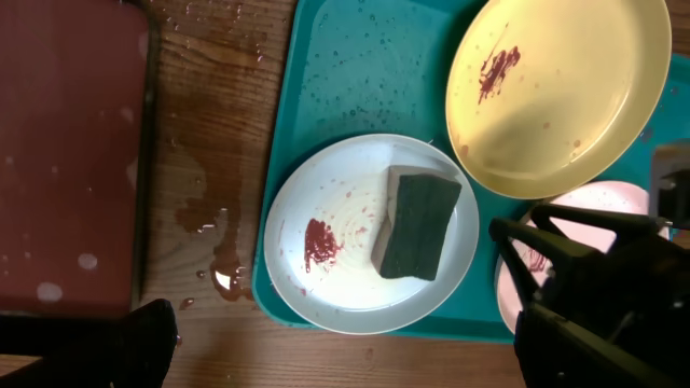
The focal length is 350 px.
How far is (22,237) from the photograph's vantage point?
0.27 metres

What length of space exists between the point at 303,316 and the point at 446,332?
15.2cm

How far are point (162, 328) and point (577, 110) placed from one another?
342mm

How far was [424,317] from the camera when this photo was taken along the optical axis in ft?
1.16

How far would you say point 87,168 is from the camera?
0.26m

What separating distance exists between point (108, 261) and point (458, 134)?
1.006ft

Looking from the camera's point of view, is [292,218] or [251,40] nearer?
[251,40]

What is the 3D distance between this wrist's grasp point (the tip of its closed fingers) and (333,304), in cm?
24.3

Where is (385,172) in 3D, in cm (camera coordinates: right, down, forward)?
(3.4, -1.9, 29.8)

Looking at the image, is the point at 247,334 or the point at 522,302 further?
the point at 247,334

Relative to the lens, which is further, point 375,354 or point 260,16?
point 375,354

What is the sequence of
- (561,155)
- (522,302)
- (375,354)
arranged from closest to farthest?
1. (522,302)
2. (561,155)
3. (375,354)

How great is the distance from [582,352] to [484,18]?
0.24 metres

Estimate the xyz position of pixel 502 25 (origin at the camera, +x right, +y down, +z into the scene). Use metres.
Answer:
(0.117, -0.126, 0.258)

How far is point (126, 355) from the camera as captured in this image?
2.97 inches

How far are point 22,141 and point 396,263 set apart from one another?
29.3 cm

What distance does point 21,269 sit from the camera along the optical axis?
0.27 meters

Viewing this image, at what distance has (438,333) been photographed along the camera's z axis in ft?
1.15

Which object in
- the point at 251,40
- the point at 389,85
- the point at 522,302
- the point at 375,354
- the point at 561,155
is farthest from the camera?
the point at 375,354

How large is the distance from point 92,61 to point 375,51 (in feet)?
0.66

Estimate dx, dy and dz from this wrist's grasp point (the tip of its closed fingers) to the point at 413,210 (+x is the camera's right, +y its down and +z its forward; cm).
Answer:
(5.5, -2.1, 18.4)

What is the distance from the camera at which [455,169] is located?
0.29m

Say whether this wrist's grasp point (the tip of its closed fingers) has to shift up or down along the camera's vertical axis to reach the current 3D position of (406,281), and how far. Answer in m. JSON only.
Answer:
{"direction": "down", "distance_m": 0.049}

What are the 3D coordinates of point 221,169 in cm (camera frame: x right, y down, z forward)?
(-9.9, -2.0, 28.0)

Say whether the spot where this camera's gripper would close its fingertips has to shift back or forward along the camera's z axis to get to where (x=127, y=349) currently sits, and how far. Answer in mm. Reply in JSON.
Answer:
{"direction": "back", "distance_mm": 20}

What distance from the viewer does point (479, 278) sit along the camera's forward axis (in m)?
0.35

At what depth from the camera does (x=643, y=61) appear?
0.28 m
